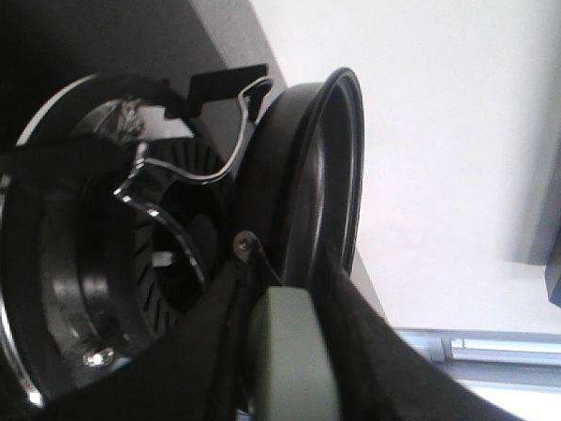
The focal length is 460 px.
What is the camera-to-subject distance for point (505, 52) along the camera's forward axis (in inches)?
16.34

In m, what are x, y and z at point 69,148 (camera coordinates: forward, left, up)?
(0.140, 0.064, 0.019)

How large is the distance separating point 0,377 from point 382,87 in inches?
16.49

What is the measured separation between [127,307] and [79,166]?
0.069 meters

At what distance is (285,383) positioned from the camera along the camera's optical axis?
0.263 feet

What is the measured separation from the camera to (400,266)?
0.865m

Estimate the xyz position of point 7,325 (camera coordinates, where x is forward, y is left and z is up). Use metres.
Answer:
(0.165, 0.095, -0.040)

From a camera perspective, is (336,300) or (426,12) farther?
(426,12)

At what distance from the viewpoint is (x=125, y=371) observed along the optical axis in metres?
0.069

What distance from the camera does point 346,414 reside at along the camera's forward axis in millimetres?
77

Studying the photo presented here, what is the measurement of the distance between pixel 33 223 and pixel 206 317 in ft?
0.364

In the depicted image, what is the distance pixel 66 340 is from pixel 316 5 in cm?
34.3

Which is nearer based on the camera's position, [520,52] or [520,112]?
[520,52]

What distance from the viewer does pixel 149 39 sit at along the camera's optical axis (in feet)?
0.871

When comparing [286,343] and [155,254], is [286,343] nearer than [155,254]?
Yes

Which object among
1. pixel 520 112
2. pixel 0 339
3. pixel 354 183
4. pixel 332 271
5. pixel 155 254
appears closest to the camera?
pixel 332 271

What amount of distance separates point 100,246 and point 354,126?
0.489ft

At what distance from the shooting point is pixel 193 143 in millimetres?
236

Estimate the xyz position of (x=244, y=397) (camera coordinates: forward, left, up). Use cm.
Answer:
(9.4, 0.7, -3.7)

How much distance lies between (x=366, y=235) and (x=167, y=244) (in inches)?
23.41

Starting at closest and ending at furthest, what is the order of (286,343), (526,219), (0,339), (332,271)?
(286,343) → (332,271) → (0,339) → (526,219)

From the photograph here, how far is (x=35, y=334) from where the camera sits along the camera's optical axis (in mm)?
173

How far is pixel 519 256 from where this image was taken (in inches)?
29.73
